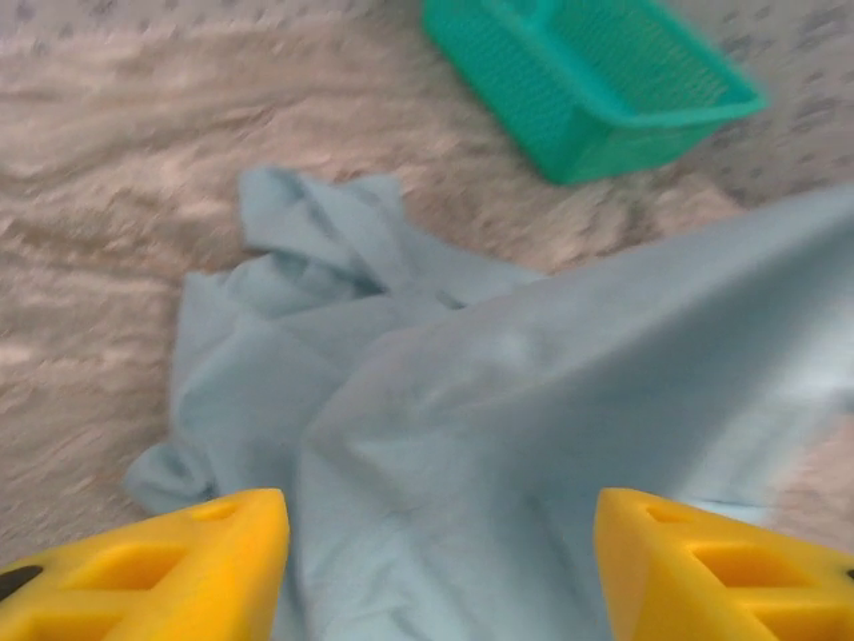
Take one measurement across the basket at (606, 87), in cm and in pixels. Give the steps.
True span ≈ 29.0 cm
Opposite edges: (475, 92), (758, 92)
Span in pixels = 758 - 475 = 283 px
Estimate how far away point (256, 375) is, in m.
0.273
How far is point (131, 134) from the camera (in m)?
0.394
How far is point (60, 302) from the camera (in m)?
0.306
